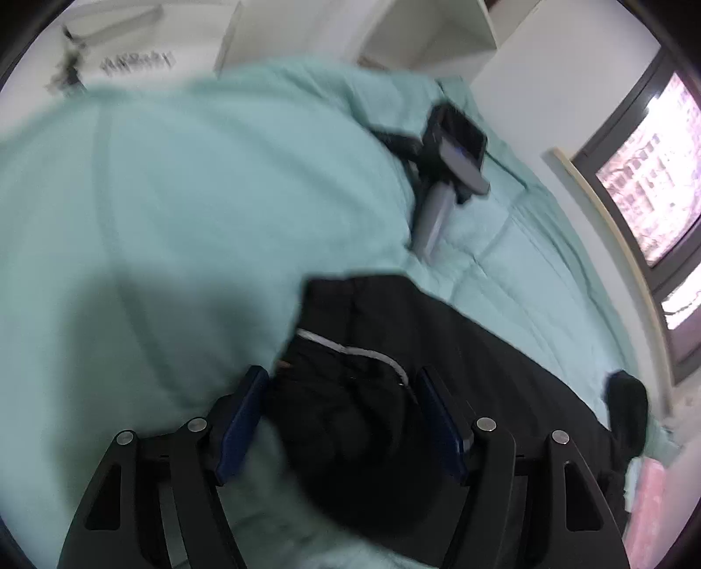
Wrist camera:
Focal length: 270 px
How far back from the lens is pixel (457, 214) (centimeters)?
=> 25.5 centimeters
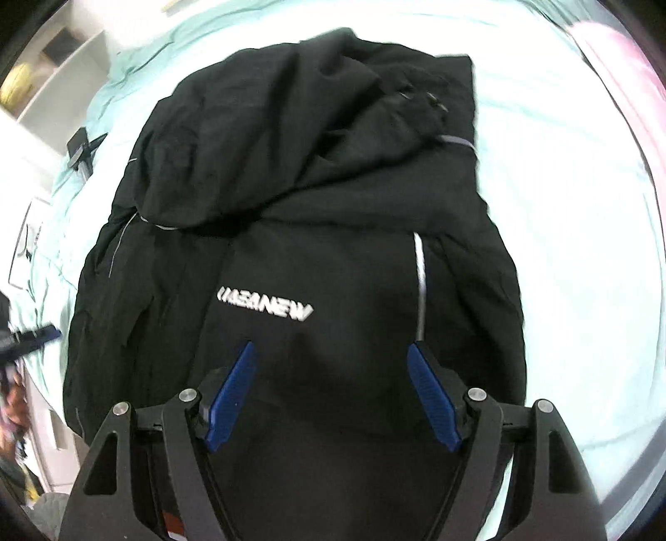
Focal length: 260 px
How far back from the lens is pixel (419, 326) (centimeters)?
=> 16.4 centimeters
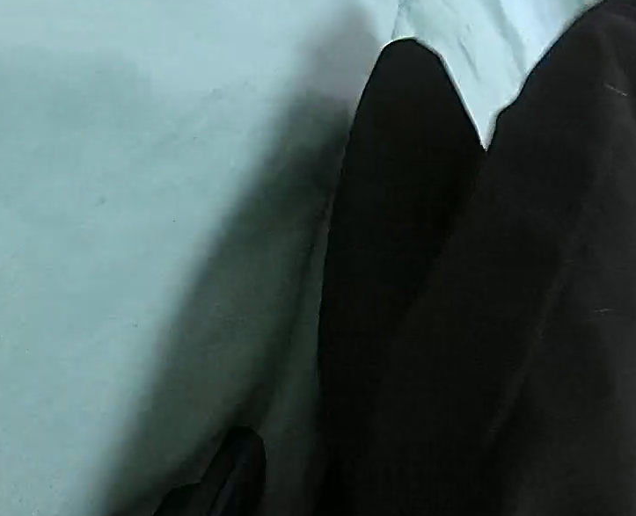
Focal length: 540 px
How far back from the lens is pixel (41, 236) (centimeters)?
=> 9.1 centimeters
